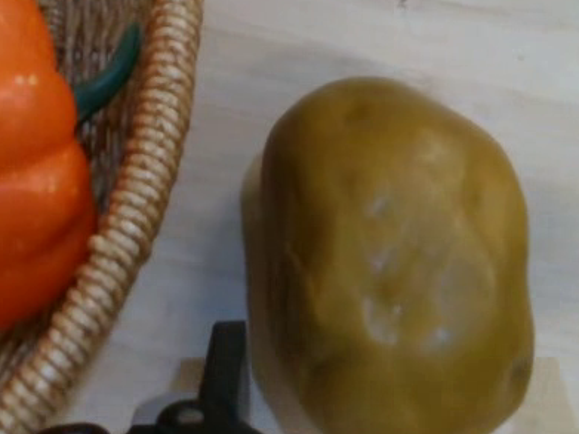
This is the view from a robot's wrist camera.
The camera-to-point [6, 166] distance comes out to 17.2 centimetres.
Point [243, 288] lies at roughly 24.7 centimetres from the camera.
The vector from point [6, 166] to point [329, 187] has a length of 7.0 centimetres.
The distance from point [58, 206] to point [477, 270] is 9.0 centimetres.
